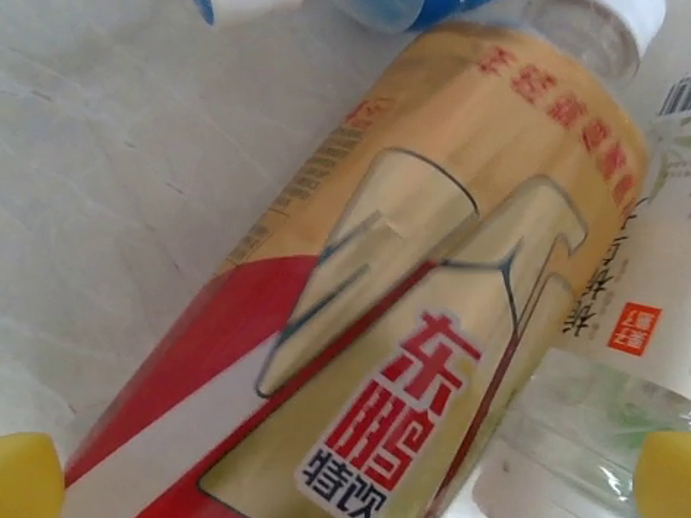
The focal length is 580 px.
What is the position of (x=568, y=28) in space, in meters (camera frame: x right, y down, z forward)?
(0.051, -0.053, 0.131)

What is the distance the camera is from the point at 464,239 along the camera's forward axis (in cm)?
10.2

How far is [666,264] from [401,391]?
6.9cm

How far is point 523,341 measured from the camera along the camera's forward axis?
108 millimetres

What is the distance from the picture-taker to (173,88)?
150mm

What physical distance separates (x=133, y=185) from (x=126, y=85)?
0.085ft

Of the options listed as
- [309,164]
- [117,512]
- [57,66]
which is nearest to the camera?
[117,512]

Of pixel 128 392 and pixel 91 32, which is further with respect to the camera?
pixel 91 32

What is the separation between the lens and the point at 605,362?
124mm

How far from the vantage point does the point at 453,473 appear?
0.103m

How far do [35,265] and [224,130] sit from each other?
59 millimetres

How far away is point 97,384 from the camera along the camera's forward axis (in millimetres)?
147

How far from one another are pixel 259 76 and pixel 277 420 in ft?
0.324

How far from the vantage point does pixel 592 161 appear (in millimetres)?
108

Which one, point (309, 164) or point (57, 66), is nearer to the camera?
point (309, 164)

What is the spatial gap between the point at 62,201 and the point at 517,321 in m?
0.113

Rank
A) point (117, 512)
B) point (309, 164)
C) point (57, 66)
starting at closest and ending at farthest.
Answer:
point (117, 512) < point (309, 164) < point (57, 66)

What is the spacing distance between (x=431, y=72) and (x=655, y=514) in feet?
0.285

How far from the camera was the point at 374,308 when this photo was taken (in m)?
0.098

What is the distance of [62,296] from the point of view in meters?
0.144

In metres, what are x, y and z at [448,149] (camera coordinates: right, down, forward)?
(0.019, -0.020, 0.105)

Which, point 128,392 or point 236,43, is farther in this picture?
point 236,43

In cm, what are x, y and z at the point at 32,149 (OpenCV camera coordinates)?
(-7.8, -2.7, 14.2)
